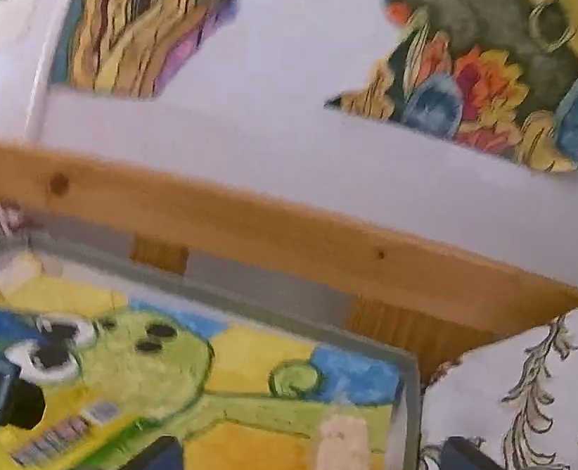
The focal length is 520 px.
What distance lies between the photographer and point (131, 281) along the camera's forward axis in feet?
1.381

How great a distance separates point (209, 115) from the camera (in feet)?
1.592

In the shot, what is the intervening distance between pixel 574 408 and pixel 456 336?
0.501ft

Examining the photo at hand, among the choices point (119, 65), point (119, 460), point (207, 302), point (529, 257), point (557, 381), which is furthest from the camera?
point (119, 65)

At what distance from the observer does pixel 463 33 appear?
438mm

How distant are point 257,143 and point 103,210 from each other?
150 millimetres

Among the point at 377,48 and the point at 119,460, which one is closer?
the point at 119,460

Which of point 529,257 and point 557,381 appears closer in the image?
point 557,381

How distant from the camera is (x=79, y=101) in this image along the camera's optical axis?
0.503 metres

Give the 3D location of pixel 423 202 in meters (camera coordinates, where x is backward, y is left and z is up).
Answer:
(-0.460, -0.119, 0.031)

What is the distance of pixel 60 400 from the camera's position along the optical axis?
275 mm

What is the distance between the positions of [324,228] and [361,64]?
0.163 meters

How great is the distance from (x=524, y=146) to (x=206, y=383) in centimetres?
33.9

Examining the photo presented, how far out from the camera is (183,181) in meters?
0.426

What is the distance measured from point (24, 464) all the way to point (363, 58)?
41.1cm

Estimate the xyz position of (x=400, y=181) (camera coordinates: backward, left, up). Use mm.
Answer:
(-462, -98, 49)

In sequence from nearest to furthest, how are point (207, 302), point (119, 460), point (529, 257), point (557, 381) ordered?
point (119, 460), point (557, 381), point (207, 302), point (529, 257)

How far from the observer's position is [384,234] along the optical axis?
401 mm

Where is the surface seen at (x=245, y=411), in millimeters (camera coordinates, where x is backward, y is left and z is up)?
(-317, 28, -110)

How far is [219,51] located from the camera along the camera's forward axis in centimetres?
47.7

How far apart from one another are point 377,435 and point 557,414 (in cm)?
11.8

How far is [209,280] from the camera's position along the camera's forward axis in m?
0.429

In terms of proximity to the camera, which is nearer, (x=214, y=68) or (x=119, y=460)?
(x=119, y=460)
